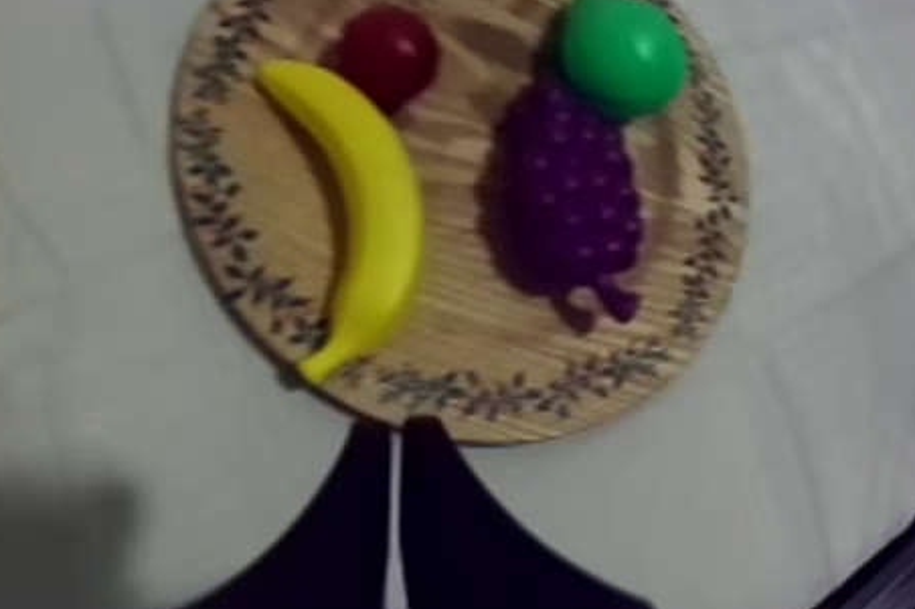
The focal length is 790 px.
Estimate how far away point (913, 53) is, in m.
0.520
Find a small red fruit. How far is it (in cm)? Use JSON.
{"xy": [387, 43], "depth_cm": 36.2}
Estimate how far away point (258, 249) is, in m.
0.366
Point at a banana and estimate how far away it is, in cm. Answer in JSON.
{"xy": [341, 118], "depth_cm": 35.9}
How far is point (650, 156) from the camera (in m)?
0.430
